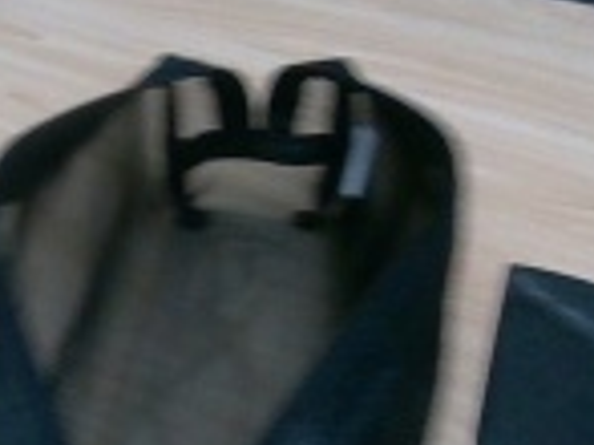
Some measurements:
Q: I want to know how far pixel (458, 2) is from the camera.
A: Close to 50.5 centimetres.
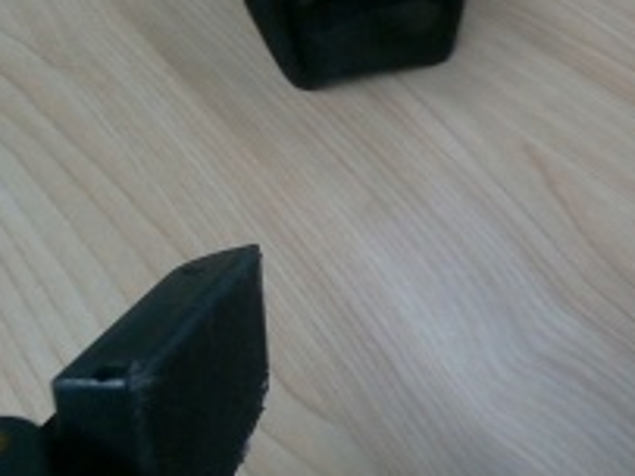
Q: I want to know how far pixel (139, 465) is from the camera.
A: Close to 7.0 centimetres.
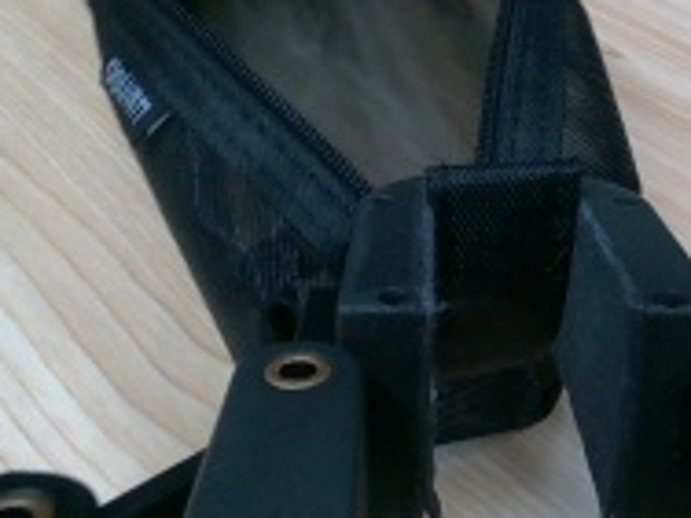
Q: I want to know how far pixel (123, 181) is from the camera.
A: Close to 21.5 centimetres.
